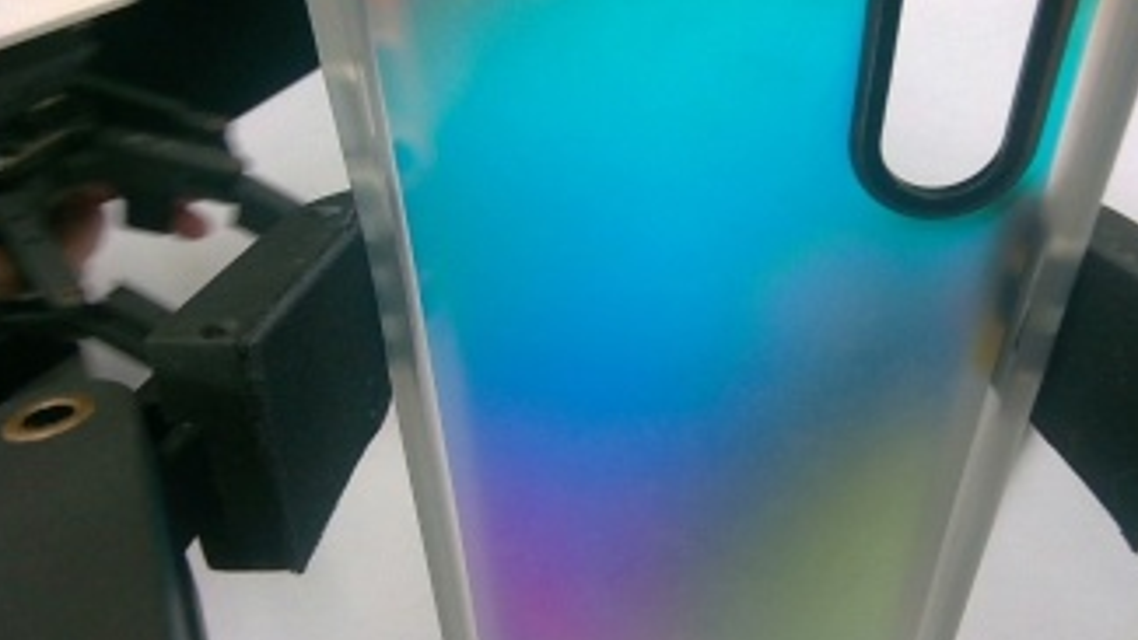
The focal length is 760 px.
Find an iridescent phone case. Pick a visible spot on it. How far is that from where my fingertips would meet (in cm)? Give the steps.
Where the fingertips would meet: pixel (695, 303), depth ≈ 11.2 cm
Iridescent phone case: pixel (737, 260), depth ≈ 8.3 cm
Ahead = object depth - fingertip depth = 8.3 - 11.2 = -2.9 cm
Right of the fingertips ≈ 0.2 cm
Down from the fingertips ≈ -0.7 cm
Total distance = √(ahead² + right² + down²) = √((-2.9)² + 0.2² + (-0.7)²) = 3.0 cm
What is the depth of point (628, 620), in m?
0.111
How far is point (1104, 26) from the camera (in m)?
0.071
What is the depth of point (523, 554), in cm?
10.3
